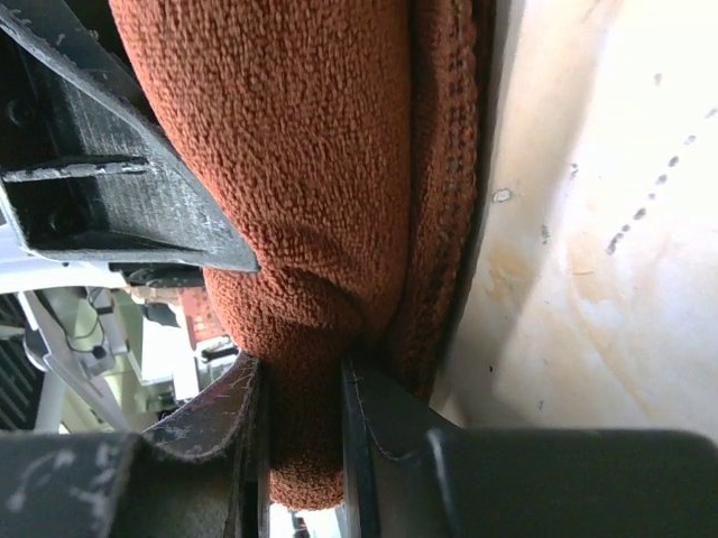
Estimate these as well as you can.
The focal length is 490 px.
- How far apart are the fingertips and the brown towel at pixel (313, 94)?
- Approximately 8.1 cm
